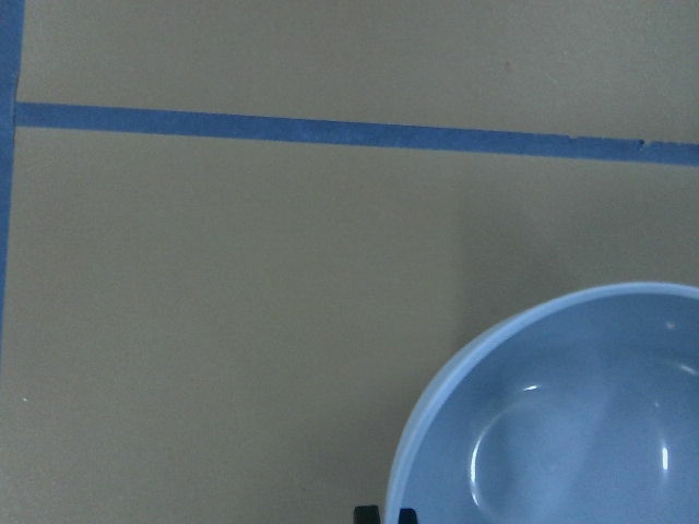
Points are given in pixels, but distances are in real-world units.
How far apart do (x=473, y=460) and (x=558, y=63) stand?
16.6cm

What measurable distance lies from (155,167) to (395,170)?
0.096 metres

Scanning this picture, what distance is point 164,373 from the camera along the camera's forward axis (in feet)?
0.659

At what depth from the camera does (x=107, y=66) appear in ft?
0.664

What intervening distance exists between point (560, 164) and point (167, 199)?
0.161 meters

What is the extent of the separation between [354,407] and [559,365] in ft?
0.271

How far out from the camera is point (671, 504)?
7.93 inches

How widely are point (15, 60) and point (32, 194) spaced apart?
5.4 centimetres

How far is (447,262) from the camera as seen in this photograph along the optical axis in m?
0.208

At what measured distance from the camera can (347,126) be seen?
0.679 feet

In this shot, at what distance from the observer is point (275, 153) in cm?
20.5

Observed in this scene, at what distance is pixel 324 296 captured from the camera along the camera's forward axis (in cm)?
20.5

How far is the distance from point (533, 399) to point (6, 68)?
24.7cm

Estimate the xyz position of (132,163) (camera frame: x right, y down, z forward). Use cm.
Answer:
(-8.6, -4.1, 20.2)

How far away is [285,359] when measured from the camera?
0.204 metres

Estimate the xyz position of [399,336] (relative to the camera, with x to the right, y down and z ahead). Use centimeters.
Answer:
(2.0, 2.9, 20.6)

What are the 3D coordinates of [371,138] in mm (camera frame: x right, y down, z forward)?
(9, -52, 207)

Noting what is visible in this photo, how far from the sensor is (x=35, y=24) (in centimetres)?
20.1
